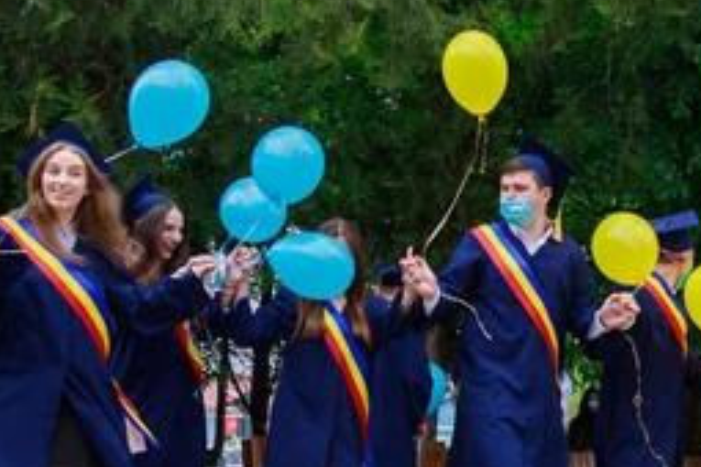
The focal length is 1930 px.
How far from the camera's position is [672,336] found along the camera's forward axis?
9203 millimetres

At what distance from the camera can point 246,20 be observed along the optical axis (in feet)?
43.6

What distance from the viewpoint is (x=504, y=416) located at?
27.6ft

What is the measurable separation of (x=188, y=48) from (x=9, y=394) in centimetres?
746

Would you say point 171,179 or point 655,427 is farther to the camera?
point 171,179

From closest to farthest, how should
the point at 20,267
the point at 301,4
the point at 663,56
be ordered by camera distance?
the point at 20,267 < the point at 301,4 < the point at 663,56

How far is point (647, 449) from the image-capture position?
8.98 metres

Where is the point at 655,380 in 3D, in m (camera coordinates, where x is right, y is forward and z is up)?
(1.45, 9.11, -0.70)

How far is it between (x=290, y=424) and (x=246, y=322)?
51 centimetres

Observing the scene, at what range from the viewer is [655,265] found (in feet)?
30.1

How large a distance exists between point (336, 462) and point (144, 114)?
182cm

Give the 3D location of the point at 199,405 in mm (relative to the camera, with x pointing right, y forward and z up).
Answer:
(-702, 9033, -800)

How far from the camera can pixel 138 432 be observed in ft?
27.0

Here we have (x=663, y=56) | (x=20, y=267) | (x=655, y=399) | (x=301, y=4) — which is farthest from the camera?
(x=663, y=56)

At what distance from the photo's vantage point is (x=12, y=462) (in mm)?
7540

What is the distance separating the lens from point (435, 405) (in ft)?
38.8

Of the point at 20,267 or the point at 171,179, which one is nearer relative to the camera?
the point at 20,267

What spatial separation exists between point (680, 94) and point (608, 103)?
0.63 metres

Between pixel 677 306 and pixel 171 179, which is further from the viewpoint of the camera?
pixel 171 179

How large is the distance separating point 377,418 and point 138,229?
7.25ft

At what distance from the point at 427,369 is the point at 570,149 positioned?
4.06 meters

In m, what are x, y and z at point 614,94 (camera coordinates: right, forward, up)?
(2.05, 14.95, 1.08)

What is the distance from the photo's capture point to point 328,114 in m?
15.4
